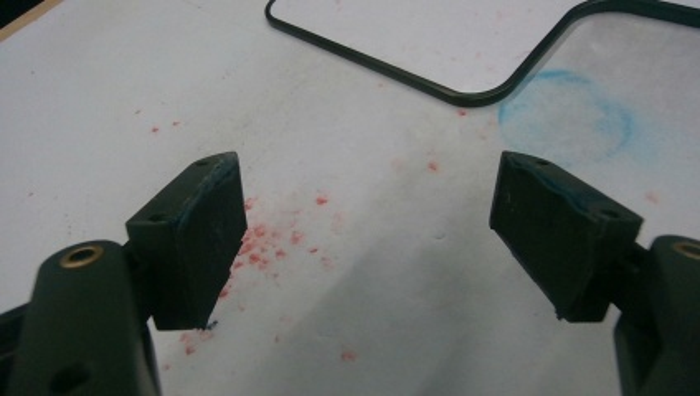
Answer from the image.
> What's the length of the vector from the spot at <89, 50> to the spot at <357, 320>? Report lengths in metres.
0.274 m
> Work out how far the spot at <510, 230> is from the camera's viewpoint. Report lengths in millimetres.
96 mm
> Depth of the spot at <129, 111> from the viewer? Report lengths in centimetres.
20.3 cm
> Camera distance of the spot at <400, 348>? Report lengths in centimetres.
10.9 cm
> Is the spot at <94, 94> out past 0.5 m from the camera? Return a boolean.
False
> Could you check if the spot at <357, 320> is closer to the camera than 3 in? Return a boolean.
False
